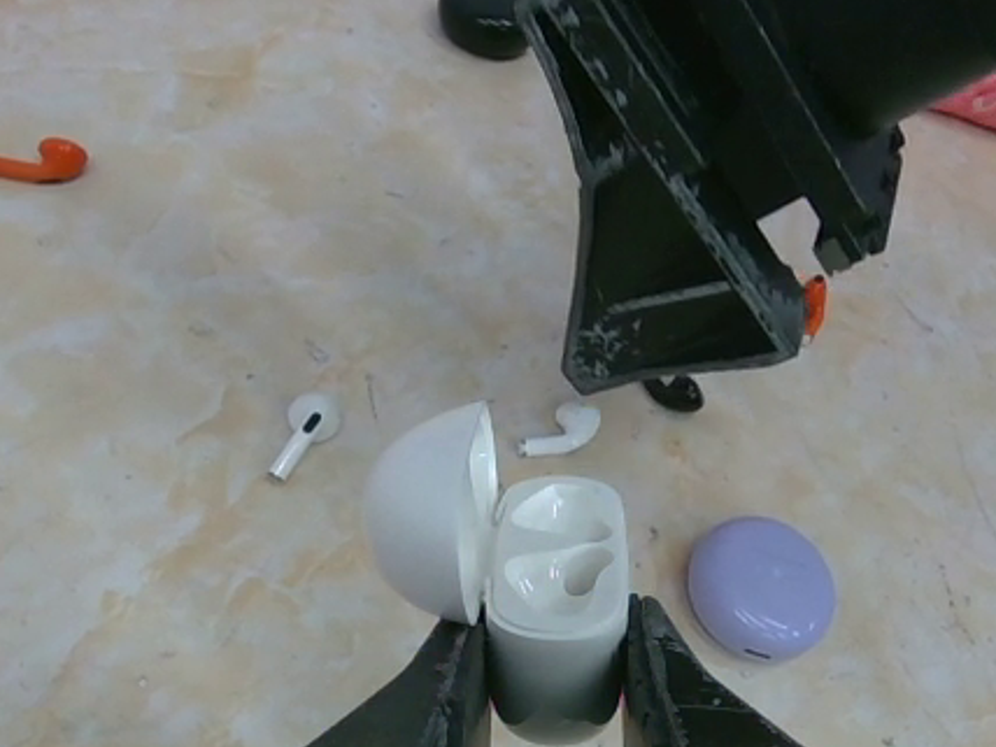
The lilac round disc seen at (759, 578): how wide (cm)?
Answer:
4.8 centimetres
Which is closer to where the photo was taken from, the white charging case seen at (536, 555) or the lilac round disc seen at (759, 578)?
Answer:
The white charging case
